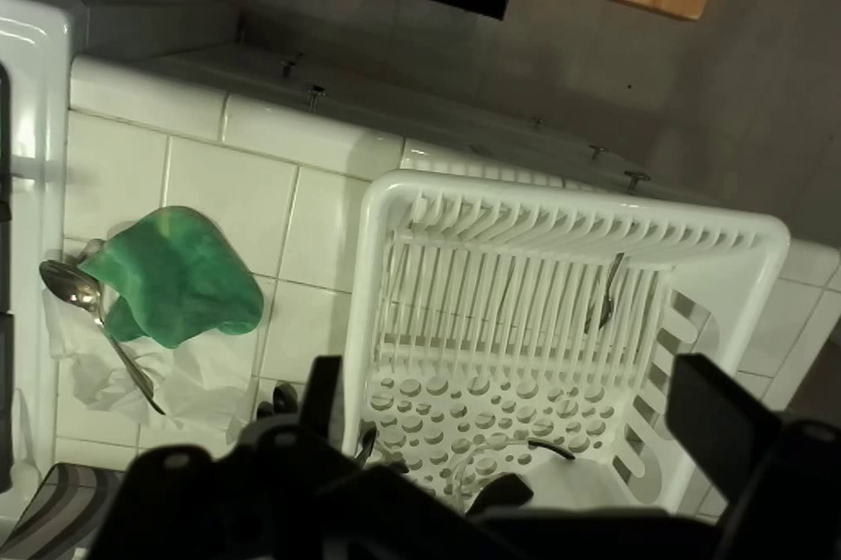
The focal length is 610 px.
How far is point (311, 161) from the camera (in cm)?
54.0
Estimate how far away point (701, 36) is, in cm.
144.1
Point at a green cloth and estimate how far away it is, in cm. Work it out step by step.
Pixel: (168, 262)
Opposite edges: (107, 330), (233, 251)
Size in pixels = √((233 − 107)² + (330 − 251)²) = 149 px
Physical size ≈ 13.9 cm
Distance = focal length × physical size ÷ size in pixels = 610 × 13.9 ÷ 149 = 56.9 cm
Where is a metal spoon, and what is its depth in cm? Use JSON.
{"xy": [72, 284], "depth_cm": 55.1}
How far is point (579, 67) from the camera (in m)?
1.447
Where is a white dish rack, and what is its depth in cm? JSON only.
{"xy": [489, 367], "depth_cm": 62.9}
